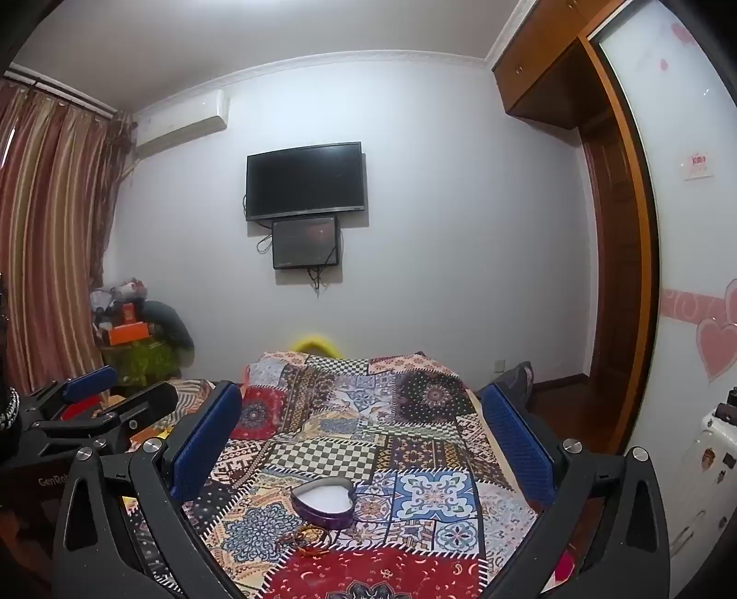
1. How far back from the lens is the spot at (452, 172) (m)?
1.582 meters or so.
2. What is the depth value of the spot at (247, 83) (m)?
About 1.522 meters.
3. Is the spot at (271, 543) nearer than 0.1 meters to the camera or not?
No
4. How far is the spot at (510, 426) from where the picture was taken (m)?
It's about 0.092 meters away.
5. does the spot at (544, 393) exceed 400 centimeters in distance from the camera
No
